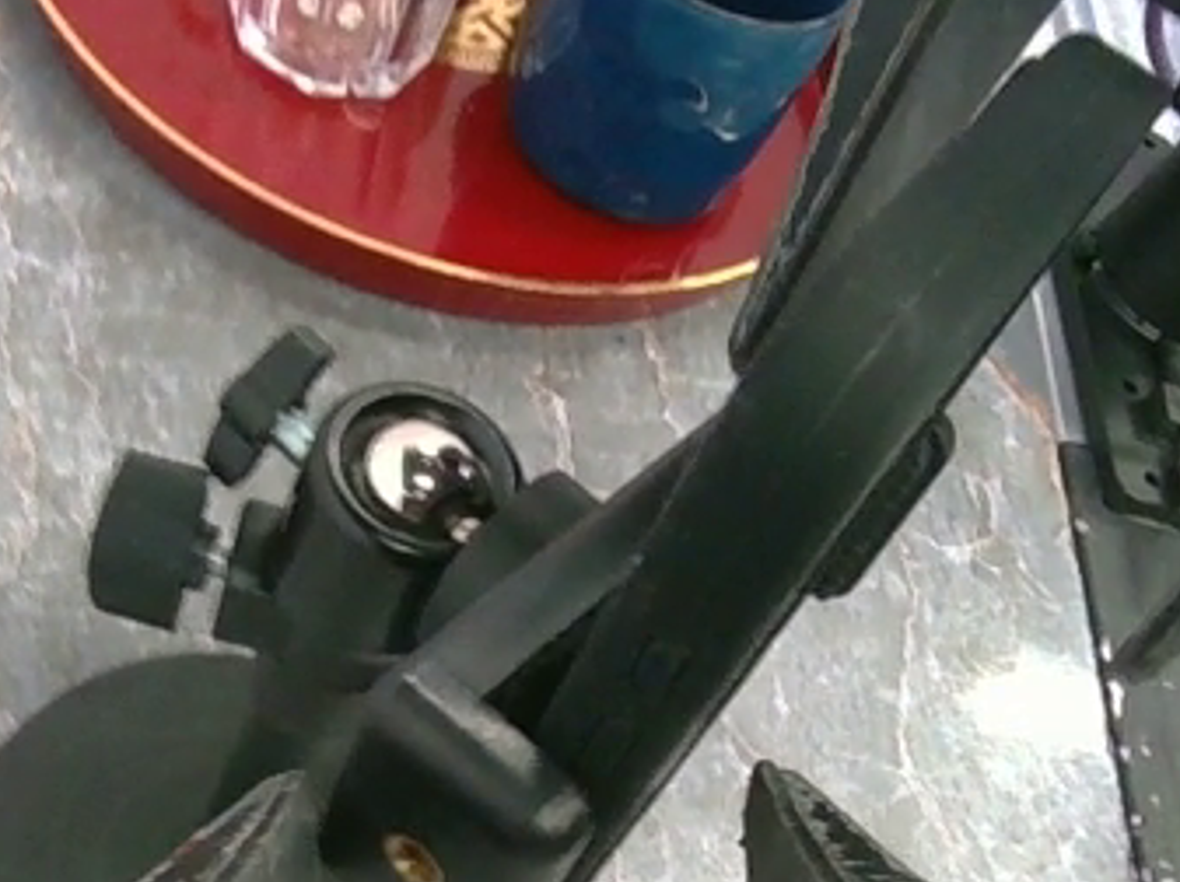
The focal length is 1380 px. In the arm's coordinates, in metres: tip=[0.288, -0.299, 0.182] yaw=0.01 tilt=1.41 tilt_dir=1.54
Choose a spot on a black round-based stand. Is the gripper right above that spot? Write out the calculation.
Black round-based stand: at (89, 796)
Where the gripper would land: (533, 806)
Error right in the image ≈ -0.059 m
Error up in the image ≈ 0.060 m
Image right, in the arm's axes = (cos(yaw), sin(yaw)) = (cos(0.01), sin(0.01)) = (1.000, 0.010)
Image up, in the arm's axes = (-sin(yaw), cos(yaw)) = (-0.010, 1.000)
Move = error right × image right + error up × image up = -0.059 × (1.000, 0.010) + 0.060 × (-0.010, 1.000) = (-0.060, 0.059) m
New position = tip + move = (0.288, -0.299) + (-0.060, 0.059) = (0.228, -0.240) m
Length of the move = √((-0.060)² + 0.059²) = 0.084 m
Lined up (within 0.02 m)? 0.084 ≥ 0.02, so no
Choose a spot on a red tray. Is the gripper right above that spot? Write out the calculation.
Red tray: at (407, 194)
Where the gripper would land: (533, 806)
Error right in the image ≈ 0.001 m
Error up in the image ≈ 0.271 m
Image right, in the arm's axes = (cos(yaw), sin(yaw)) = (cos(0.01), sin(0.01)) = (1.000, 0.010)
Image up, in the arm's axes = (-sin(yaw), cos(yaw)) = (-0.010, 1.000)
Move = error right × image right + error up × image up = 0.001 × (1.000, 0.010) + 0.271 × (-0.010, 1.000) = (-0.002, 0.271) m
New position = tip + move = (0.288, -0.299) + (-0.002, 0.271) = (0.286, -0.028) m
Length of the move = √((-0.002)² + 0.271²) = 0.271 m
Lined up (within 0.02 m)? 0.271 ≥ 0.02, so no
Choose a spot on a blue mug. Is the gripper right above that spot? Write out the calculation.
Blue mug: at (688, 8)
Where the gripper would land: (533, 806)
Error right in the image ≈ 0.063 m
Error up in the image ≈ 0.275 m
Image right, in the arm's axes = (cos(yaw), sin(yaw)) = (cos(0.01), sin(0.01)) = (1.000, 0.010)
Image up, in the arm's axes = (-sin(yaw), cos(yaw)) = (-0.010, 1.000)
Move = error right × image right + error up × image up = 0.063 × (1.000, 0.010) + 0.275 × (-0.010, 1.000) = (0.060, 0.276) m
New position = tip + move = (0.288, -0.299) + (0.060, 0.276) = (0.348, -0.023) m
Length of the move = √(0.060² + 0.276²) = 0.282 m
Lined up (within 0.02 m)? 0.282 ≥ 0.02, so no
